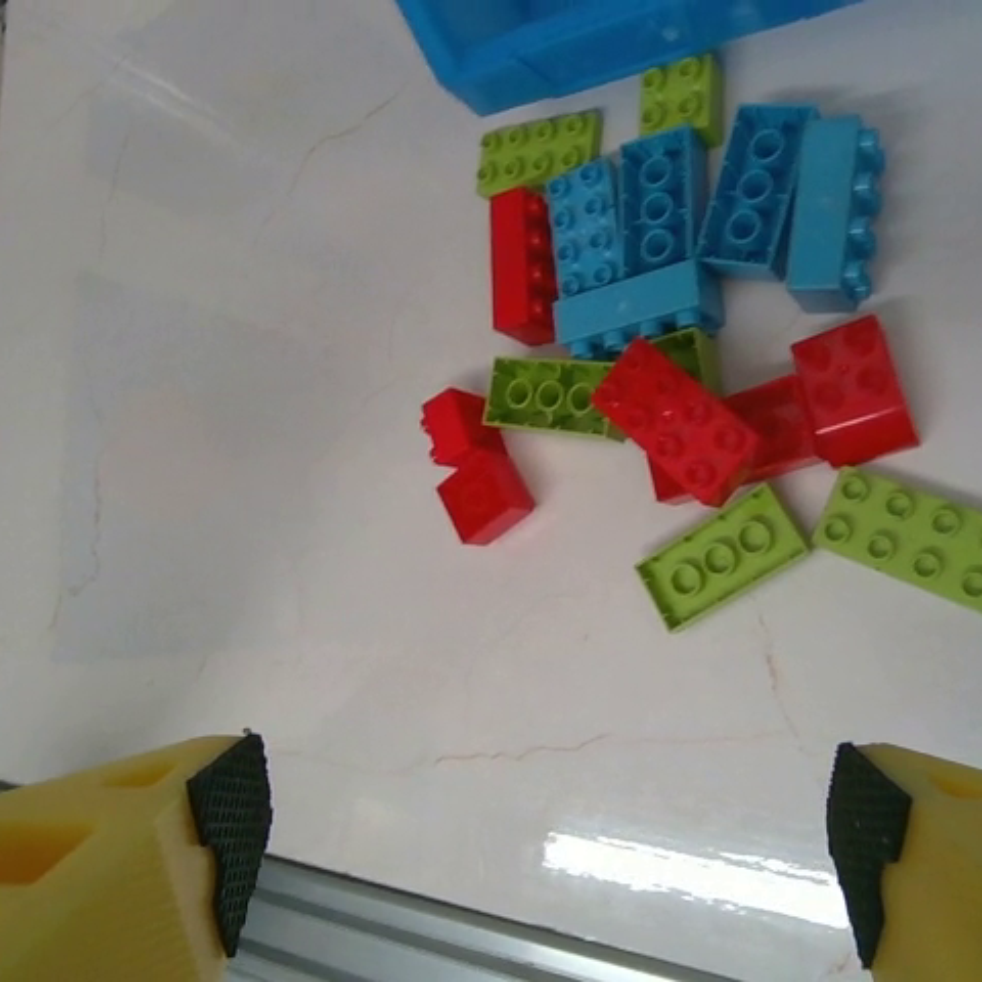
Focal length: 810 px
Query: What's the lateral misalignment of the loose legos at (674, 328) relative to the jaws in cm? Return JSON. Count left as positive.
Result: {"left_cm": -5.1}
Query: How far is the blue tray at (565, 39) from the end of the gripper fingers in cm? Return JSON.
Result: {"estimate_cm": 31.6}
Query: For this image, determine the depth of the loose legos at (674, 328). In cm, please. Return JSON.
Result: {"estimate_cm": 32.6}
